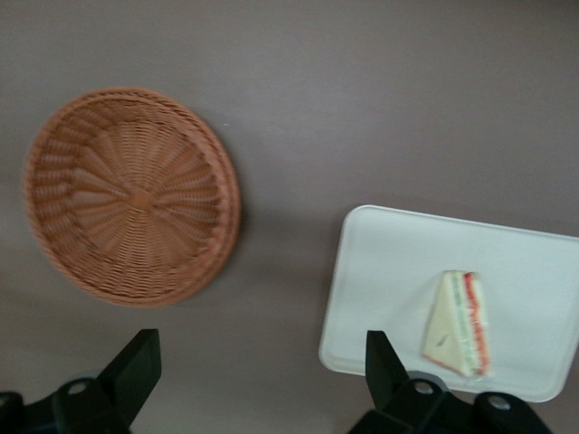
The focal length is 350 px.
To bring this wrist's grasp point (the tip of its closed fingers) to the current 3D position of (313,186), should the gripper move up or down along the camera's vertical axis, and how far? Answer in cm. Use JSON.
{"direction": "up", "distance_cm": 10.3}

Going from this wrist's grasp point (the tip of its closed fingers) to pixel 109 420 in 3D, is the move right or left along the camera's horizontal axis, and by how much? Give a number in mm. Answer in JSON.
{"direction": "left", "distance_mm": 32}

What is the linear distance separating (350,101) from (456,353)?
1.229ft

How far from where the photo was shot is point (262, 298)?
539 millimetres

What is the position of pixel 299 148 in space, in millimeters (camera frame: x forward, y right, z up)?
(493, 11, 103)

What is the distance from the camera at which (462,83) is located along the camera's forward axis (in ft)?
1.538

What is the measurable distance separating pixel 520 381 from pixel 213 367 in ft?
1.605

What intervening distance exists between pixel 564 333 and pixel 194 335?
1.877 ft

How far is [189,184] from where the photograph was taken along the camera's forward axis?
1.623ft

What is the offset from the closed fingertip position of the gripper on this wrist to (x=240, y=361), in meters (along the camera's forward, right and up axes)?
(0.397, -0.071, -0.171)

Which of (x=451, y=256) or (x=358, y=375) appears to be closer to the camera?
(x=451, y=256)

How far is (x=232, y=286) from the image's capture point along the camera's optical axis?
536 millimetres

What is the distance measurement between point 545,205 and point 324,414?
465 mm

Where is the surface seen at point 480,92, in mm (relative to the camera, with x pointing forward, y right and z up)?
(470, 255, 174)

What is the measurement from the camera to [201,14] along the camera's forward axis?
46.4cm

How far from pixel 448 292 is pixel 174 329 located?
425 mm

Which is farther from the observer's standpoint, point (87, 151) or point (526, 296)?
point (526, 296)

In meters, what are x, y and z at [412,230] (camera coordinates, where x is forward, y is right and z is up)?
(0.508, 0.174, -0.012)

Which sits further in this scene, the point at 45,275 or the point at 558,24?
the point at 45,275

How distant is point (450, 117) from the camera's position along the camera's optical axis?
0.478m

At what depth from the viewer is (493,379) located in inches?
21.72

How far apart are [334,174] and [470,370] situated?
1.026 feet

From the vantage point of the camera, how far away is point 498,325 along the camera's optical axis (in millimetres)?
534

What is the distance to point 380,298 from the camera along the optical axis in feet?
1.741

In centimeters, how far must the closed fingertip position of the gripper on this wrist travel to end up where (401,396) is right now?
7.7
